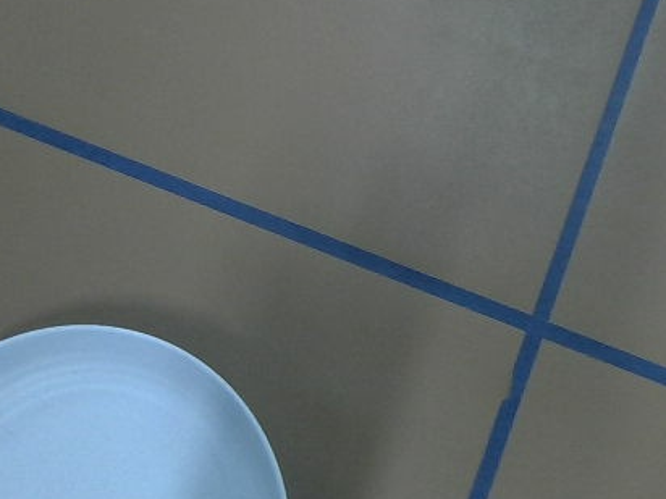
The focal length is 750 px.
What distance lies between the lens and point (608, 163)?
1.441 feet

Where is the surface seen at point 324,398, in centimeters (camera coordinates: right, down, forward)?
(-0.5, 8.4, 43.0)

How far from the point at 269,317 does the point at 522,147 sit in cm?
18.2

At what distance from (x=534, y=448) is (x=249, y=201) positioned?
0.22m

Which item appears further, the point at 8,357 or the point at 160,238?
the point at 160,238

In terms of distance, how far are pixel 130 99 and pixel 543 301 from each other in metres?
0.28

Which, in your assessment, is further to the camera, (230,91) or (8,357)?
(230,91)

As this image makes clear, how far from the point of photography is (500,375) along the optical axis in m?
0.42

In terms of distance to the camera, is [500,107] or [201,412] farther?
[500,107]

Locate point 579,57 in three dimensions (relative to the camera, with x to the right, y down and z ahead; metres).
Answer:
(0.154, -0.121, 0.452)

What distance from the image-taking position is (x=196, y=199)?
0.45 meters

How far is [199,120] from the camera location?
46.2cm

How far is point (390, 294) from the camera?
1.430 feet

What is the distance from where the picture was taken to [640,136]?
17.35 inches

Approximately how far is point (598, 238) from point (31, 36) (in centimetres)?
37.1

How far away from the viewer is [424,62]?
1.504 ft

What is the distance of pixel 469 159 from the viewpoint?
44.6cm

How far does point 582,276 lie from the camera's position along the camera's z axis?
42.9cm

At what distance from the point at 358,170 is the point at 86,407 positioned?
0.20 meters

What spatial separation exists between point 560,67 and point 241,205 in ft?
0.70

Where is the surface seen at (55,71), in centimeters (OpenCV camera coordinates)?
(-17.0, -11.0, 47.4)
